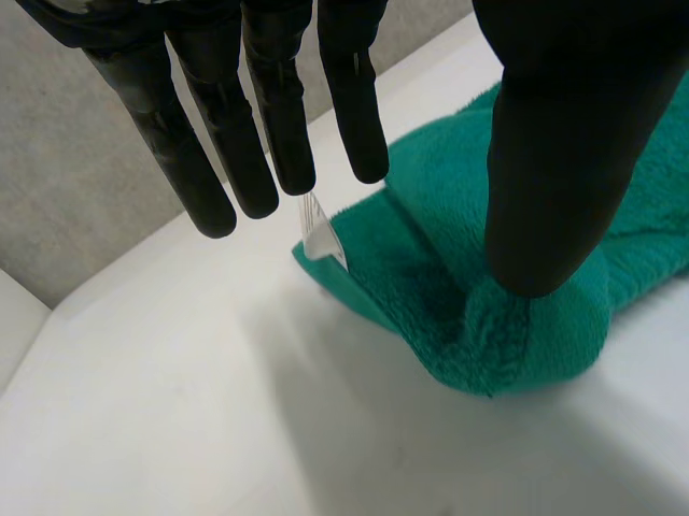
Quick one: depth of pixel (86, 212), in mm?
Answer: approx. 588 millimeters
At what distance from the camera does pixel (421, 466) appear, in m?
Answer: approx. 0.137 meters
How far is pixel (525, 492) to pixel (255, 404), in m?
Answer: approx. 0.126 meters
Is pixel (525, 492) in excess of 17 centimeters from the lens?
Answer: nope
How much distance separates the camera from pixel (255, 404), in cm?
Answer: approx. 20.2 centimeters
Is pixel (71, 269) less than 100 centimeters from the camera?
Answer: yep
